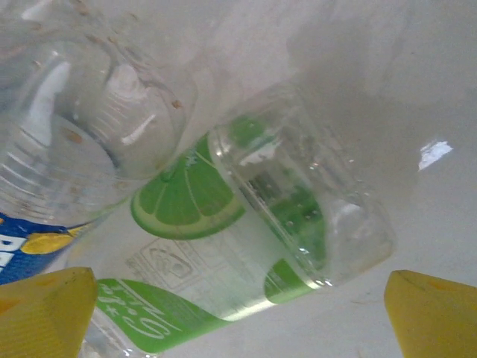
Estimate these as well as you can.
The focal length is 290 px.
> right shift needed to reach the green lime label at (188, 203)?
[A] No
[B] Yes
[A]
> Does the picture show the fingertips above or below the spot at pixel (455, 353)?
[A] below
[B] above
[B]
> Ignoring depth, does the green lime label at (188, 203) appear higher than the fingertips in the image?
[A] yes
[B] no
[A]
